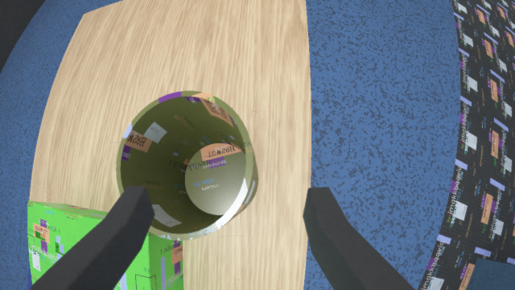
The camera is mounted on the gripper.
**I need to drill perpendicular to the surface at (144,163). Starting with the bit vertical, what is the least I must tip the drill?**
around 87 deg

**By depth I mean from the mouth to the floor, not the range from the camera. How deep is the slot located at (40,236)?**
around 0.3 inches

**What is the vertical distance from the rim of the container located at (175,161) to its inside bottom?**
around 3.7 inches

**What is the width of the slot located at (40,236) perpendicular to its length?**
around 0.3 inches

